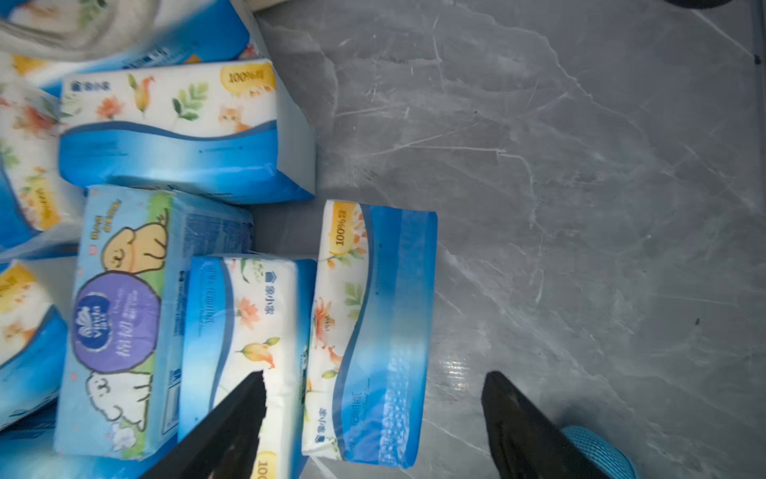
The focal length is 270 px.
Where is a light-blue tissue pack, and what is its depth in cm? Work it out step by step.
Pixel: (376, 265)
Edge pixels: (312, 328), (429, 340)
Size in the image = √((429 − 312)² + (340 − 328)²) = 118 px
Physical size ≈ 6.5 cm
Distance = focal length × physical size / size in the image = 270 × 6.5 / 118 = 14.9 cm
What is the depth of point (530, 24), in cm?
24.2
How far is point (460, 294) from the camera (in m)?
0.235
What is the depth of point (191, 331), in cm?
15.2
